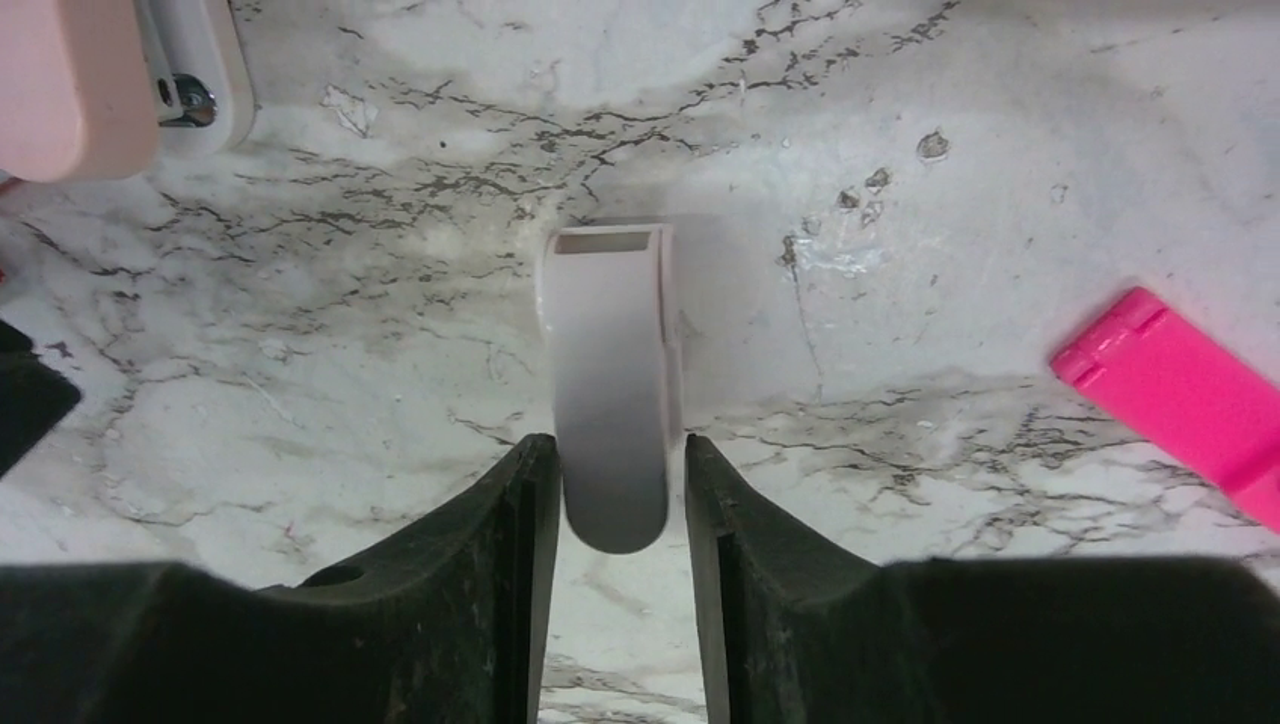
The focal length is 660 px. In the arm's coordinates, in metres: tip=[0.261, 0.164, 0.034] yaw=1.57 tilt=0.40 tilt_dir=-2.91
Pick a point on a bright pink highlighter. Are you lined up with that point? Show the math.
Bright pink highlighter: at (1178, 394)
Where the gripper would land: (621, 448)
Error right in the picture: about 0.126 m
Error up in the picture: about 0.011 m
Picture right, in the arm's axes = (cos(yaw), sin(yaw)) = (cos(1.57), sin(1.57)) = (0.001, 1.000)
Picture up, in the arm's axes = (-sin(yaw), cos(yaw)) = (-1.000, 0.001)
Move = error right * picture right + error up * picture up = 0.126 * (0.001, 1.000) + 0.011 * (-1.000, 0.001) = (-0.011, 0.126) m
New position = tip + move = (0.261, 0.164) + (-0.011, 0.126) = (0.250, 0.290) m
Length of the move = sqrt((-0.011)^2 + 0.126^2) = 0.126 m
Lined up (within 0.02 m)? 0.126 >= 0.02, so no
